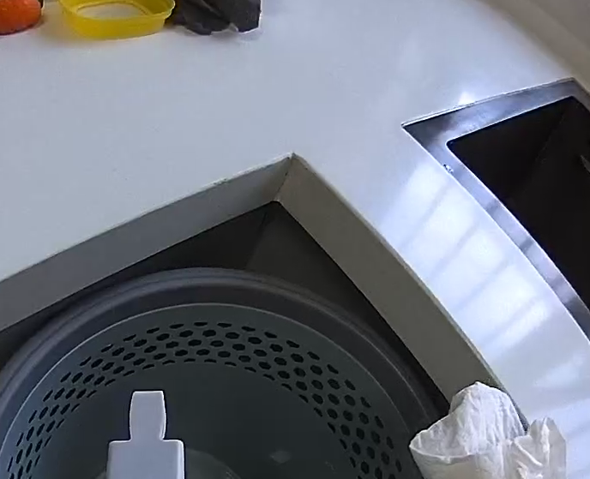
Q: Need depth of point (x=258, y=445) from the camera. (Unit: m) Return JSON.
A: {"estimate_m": 0.415}
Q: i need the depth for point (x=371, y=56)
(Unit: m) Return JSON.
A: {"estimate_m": 0.396}
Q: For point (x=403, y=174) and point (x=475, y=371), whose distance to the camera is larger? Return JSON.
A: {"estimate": "point (x=403, y=174)"}
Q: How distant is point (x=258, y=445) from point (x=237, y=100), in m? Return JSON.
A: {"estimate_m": 0.277}
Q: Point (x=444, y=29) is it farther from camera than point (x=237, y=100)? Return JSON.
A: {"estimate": true}
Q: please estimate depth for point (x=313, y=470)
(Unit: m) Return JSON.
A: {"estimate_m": 0.373}
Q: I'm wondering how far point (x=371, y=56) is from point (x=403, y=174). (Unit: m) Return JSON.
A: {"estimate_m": 0.141}
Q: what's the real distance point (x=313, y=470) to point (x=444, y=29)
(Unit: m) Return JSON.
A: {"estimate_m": 0.444}
